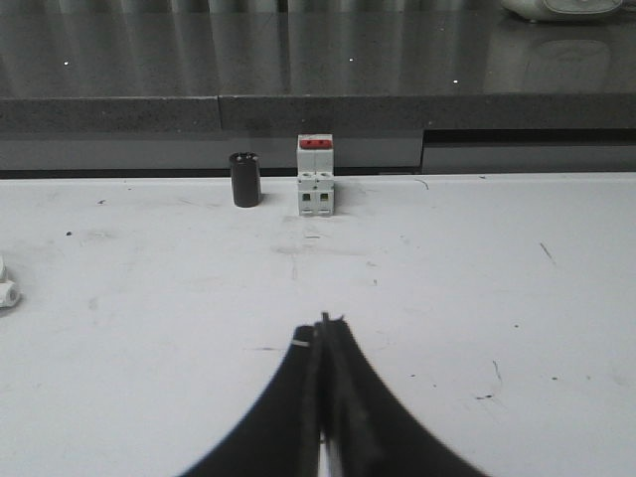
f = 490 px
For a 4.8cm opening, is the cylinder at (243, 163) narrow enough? Yes
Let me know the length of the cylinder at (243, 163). 5.7cm or so.
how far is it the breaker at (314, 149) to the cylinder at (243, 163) They're about 7.3cm apart.
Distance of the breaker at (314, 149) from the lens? Approximately 47.4cm.
